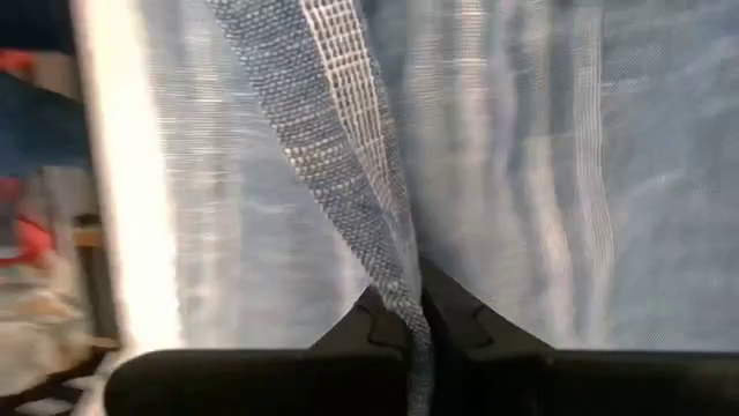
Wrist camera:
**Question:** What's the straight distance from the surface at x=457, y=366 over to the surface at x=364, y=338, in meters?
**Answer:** My estimate is 0.016 m.

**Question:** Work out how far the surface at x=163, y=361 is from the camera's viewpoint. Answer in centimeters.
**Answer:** 3.4 cm from the camera.

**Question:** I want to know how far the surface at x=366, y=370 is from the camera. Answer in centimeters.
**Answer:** Somewhere near 3.4 cm.

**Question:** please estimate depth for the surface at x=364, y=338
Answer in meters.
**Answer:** Estimated at 0.061 m.

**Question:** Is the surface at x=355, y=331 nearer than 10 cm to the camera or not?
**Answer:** Yes.

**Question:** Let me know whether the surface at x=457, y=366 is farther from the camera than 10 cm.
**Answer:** No.

